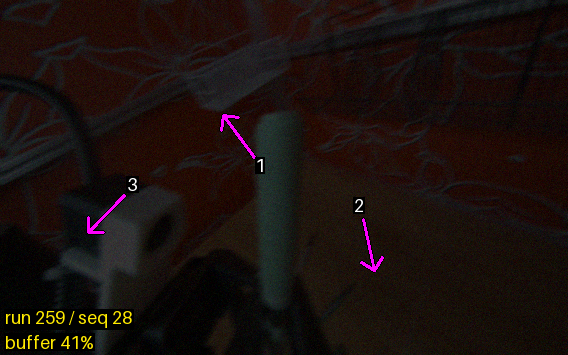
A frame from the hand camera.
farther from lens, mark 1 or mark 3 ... mark 1
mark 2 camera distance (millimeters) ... 435
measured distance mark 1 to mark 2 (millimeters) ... 590
